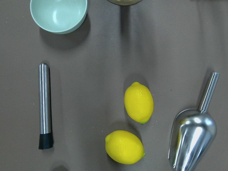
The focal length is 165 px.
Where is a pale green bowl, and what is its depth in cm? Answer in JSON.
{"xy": [58, 14], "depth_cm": 42.8}
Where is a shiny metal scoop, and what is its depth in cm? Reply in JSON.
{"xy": [192, 136], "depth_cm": 36.7}
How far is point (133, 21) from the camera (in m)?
0.422
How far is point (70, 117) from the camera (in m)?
0.410
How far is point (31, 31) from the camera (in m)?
0.435
